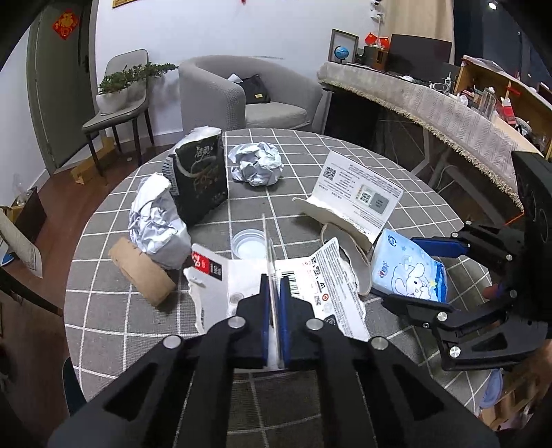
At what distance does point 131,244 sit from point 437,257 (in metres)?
0.273

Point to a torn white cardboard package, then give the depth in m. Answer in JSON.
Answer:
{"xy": [321, 286], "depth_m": 0.125}

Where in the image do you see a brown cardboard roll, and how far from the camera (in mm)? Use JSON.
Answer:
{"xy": [141, 276], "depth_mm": 105}

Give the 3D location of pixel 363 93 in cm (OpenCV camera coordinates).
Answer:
(51.2, -78.1, 96.4)

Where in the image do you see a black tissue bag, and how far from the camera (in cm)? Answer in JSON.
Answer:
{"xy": [200, 179], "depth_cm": 15.5}

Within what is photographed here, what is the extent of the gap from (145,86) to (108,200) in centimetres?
133.5

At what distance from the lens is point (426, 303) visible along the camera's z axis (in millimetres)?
107

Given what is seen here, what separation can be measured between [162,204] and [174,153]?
38 millimetres

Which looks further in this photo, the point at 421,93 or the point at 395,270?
the point at 421,93

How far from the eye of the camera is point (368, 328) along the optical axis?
12.6cm

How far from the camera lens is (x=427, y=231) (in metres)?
0.204

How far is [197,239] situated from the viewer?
0.552ft

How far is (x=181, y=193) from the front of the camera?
146 millimetres

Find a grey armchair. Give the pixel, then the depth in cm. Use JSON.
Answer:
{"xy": [242, 93], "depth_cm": 67.6}

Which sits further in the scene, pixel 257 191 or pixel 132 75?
pixel 132 75

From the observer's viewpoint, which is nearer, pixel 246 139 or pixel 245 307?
pixel 245 307

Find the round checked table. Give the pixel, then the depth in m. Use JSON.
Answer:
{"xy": [121, 327], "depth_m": 0.105}

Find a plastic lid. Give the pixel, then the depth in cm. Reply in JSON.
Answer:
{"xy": [247, 243], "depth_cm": 16.4}

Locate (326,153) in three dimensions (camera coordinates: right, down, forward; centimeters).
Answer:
(8.1, -11.7, 30.9)

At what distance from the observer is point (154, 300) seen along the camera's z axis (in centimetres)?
10.6

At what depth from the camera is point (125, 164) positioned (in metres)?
1.206

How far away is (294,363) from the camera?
0.062 metres

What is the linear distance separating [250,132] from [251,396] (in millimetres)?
355
